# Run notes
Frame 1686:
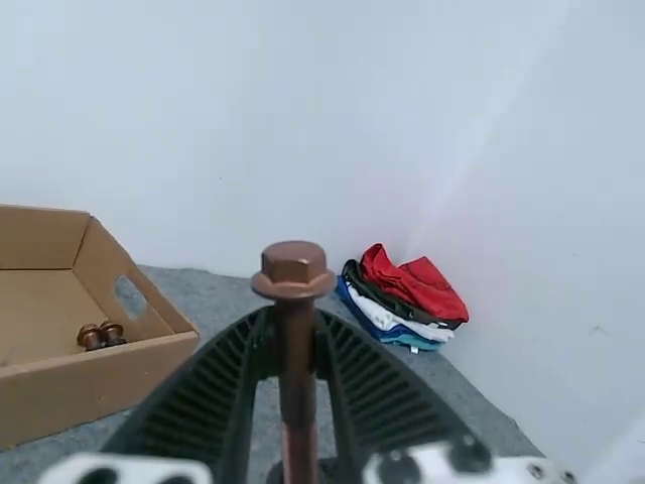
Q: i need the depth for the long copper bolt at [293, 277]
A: About 11.0 centimetres.
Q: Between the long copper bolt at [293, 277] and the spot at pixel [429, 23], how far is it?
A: About 59.1 centimetres.
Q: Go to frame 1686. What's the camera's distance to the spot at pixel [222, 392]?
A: About 9.4 centimetres.
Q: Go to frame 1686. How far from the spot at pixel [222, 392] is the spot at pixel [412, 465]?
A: About 4.2 centimetres.
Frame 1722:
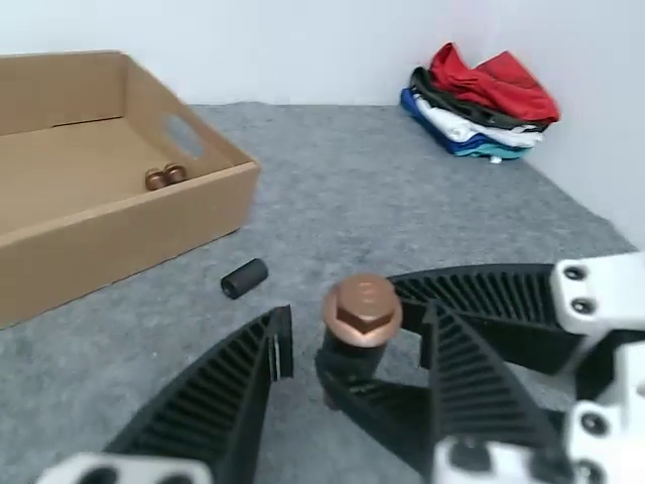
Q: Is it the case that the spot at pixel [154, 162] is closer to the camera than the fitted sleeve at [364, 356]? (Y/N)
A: N.
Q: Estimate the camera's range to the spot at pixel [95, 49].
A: About 43.3 centimetres.
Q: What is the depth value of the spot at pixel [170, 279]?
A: About 32.7 centimetres.
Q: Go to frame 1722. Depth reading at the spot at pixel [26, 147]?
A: About 37.7 centimetres.
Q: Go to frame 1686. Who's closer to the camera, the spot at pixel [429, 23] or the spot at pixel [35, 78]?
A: The spot at pixel [35, 78].
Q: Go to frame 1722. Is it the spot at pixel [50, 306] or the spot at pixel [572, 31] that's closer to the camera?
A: The spot at pixel [50, 306].
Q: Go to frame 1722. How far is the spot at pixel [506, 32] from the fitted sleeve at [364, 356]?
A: About 73.2 centimetres.
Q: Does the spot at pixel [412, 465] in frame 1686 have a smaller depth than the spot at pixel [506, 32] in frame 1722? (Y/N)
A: Y.
